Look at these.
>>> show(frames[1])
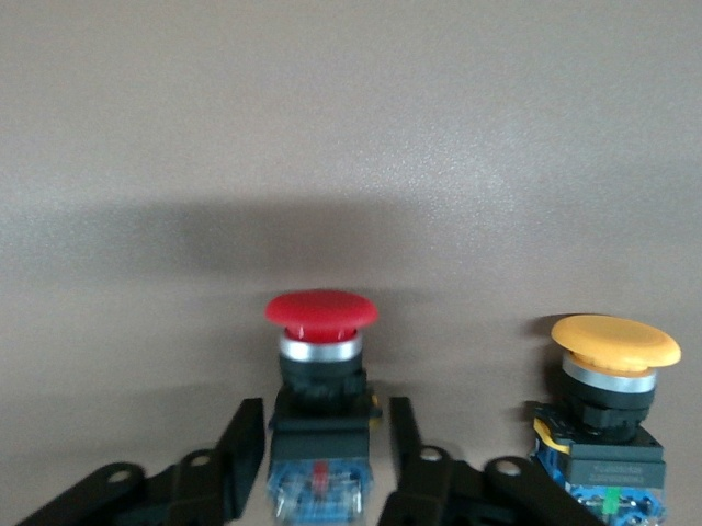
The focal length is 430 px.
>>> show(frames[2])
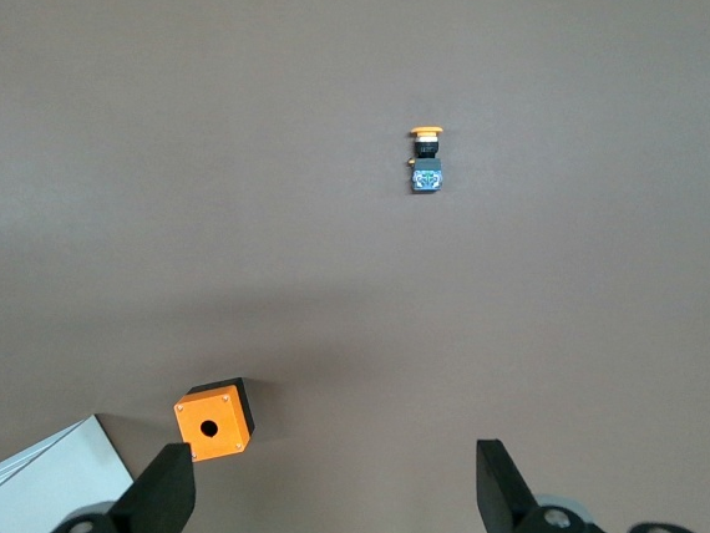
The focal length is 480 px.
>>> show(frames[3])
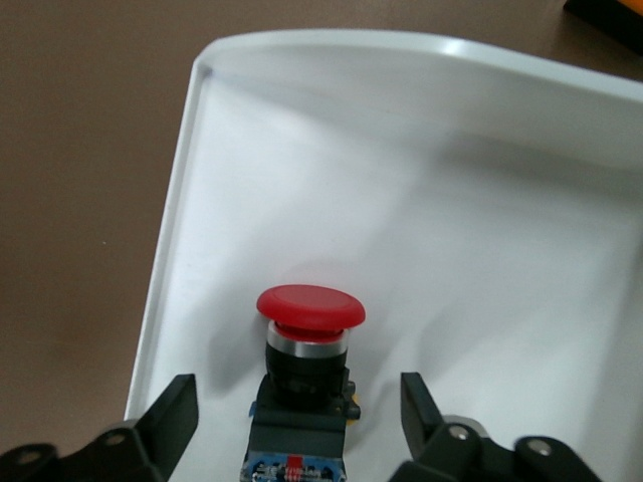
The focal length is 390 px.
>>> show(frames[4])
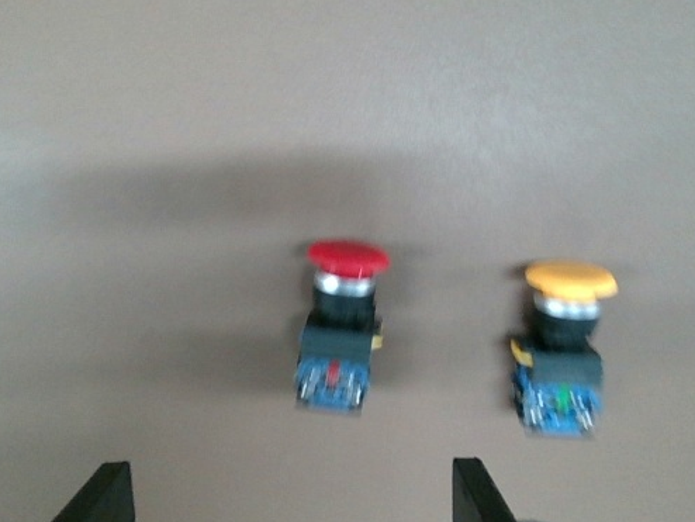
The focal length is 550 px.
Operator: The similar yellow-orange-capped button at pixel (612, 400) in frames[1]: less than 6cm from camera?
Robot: no
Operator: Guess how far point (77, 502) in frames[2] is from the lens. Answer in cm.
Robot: 56.0cm
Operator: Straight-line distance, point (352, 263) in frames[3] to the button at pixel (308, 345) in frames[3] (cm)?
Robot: 4.0cm
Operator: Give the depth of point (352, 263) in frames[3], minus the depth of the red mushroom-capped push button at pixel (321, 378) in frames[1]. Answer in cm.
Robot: 2.2cm
